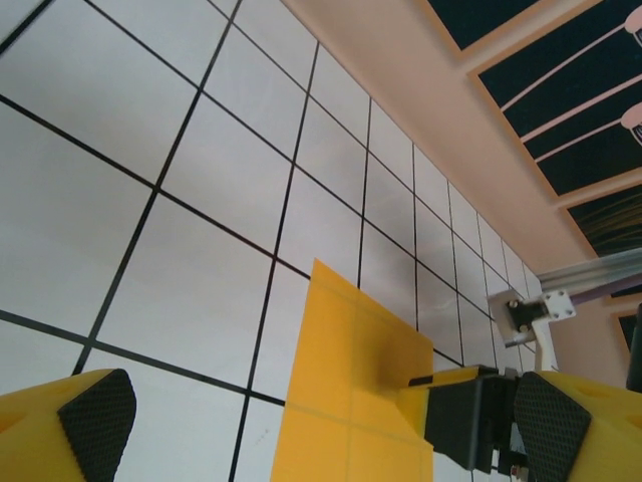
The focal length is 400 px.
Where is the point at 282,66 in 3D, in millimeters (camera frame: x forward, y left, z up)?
(397, 37, 177)

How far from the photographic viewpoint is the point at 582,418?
0.236 ft

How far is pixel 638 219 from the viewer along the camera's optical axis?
2.375ft

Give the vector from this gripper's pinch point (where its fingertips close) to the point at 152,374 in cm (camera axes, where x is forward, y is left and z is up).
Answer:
(11.9, 9.1, -3.6)

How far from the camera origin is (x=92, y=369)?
0.631ft

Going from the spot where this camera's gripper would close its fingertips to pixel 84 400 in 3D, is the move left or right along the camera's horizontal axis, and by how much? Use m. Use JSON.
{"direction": "left", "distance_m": 0.047}

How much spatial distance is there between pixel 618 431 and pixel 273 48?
412mm

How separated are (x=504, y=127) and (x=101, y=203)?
22.07 inches

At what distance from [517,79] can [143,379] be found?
557 millimetres

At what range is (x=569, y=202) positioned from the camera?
27.74 inches

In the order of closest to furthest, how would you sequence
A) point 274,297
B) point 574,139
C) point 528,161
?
point 274,297, point 574,139, point 528,161

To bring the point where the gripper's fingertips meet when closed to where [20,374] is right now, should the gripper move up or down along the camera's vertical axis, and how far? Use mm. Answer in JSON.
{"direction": "down", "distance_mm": 23}

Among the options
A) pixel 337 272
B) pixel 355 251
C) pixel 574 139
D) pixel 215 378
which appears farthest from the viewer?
pixel 574 139

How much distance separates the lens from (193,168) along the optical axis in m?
0.276

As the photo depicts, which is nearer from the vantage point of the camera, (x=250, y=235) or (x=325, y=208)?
(x=250, y=235)

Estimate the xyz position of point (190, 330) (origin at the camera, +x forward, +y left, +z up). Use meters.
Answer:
(0.236, 0.077, -0.052)

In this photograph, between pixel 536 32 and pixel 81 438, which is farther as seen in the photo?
pixel 536 32

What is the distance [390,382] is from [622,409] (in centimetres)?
30.7

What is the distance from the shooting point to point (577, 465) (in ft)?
0.240

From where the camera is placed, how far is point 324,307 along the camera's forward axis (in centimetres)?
32.9

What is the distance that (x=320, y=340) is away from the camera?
313mm

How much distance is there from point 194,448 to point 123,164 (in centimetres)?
16.9

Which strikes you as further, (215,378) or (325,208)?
(325,208)

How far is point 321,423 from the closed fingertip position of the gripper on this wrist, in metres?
0.216

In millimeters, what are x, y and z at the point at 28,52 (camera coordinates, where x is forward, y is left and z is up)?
(218, 161, 106)

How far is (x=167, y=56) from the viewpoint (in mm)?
291

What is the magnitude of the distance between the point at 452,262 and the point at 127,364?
45.0 cm
